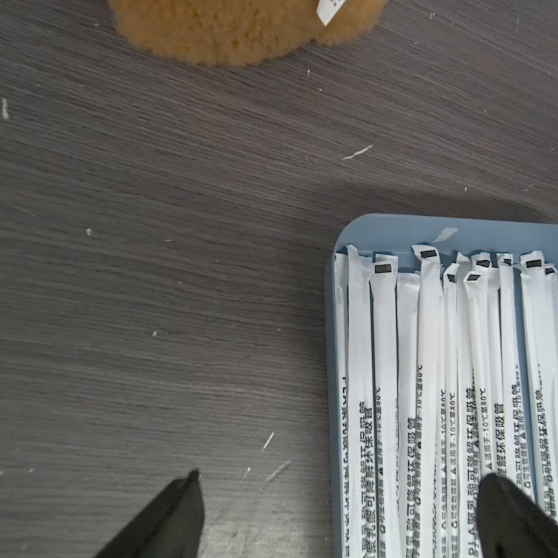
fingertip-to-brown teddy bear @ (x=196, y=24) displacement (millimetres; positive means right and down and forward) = [-66, -121, 155]
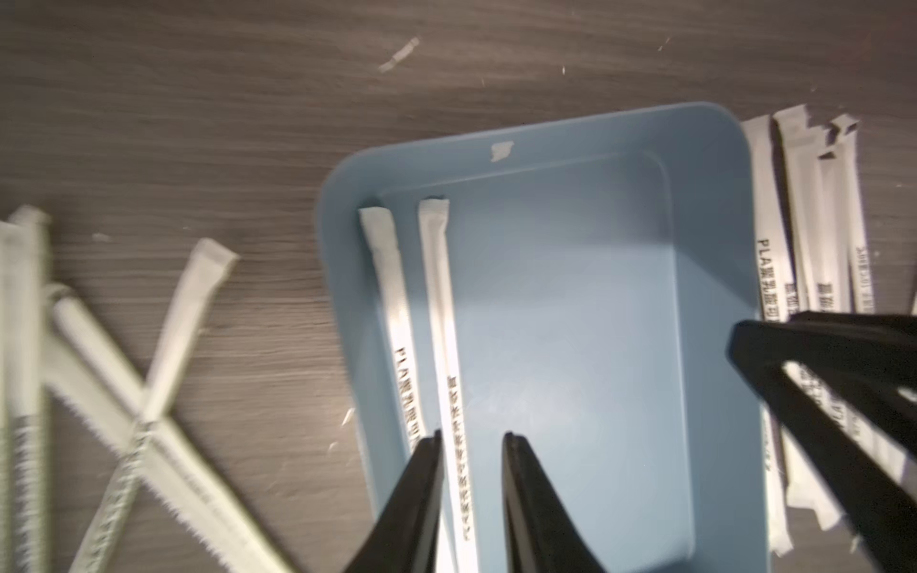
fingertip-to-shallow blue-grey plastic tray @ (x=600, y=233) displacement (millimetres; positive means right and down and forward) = [72, -31, 100]
